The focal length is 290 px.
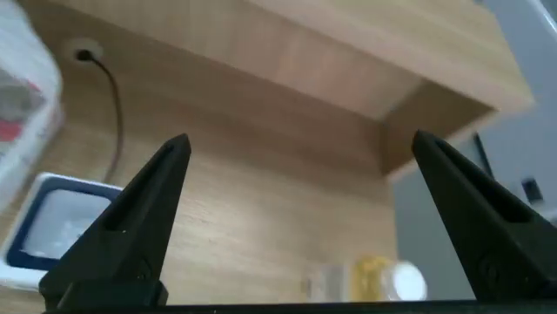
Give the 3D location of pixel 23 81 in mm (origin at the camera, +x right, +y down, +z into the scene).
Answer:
(-338, -99, 376)

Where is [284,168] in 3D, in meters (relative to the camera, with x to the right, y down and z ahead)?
(0.012, 0.022, 0.502)

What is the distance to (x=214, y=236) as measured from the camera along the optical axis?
1.346 ft

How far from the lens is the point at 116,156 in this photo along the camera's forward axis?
0.402 m

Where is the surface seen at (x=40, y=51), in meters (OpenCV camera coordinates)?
(-0.339, -0.151, 0.405)

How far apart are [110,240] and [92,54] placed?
1.607ft

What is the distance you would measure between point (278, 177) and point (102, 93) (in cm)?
30.4

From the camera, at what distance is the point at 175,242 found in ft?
1.270

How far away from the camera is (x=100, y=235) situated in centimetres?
7.3

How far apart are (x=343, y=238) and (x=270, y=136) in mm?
219

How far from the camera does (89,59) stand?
44.5cm

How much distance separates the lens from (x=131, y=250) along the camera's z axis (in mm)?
71

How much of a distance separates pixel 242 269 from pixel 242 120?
249 mm

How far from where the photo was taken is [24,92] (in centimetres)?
37.5

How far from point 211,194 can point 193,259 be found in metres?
0.097

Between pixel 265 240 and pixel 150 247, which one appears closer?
pixel 150 247

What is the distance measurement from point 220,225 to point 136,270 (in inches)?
14.10

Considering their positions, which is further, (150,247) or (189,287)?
(189,287)

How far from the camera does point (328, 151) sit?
0.555 m

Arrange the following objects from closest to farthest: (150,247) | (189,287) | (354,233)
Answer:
1. (150,247)
2. (189,287)
3. (354,233)

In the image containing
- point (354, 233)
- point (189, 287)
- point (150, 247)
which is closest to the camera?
point (150, 247)

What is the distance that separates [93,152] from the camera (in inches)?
15.47
